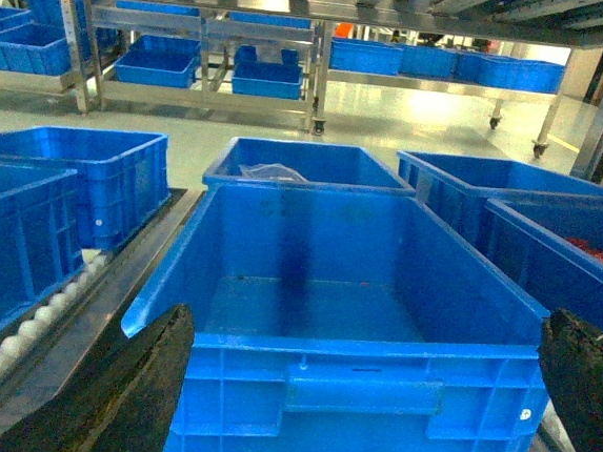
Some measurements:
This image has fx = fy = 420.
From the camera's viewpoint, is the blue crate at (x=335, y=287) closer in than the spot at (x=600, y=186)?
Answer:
yep
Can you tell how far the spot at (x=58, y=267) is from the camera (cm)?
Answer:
63.2 cm.
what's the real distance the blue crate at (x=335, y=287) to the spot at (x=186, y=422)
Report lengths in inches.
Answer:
Roughly 17.2 in.
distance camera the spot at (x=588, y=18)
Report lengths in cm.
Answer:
It's 86.4 cm away.
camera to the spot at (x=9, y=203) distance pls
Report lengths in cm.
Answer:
I'd say 52.3 cm.
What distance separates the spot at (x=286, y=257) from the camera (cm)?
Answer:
70.7 cm or so.
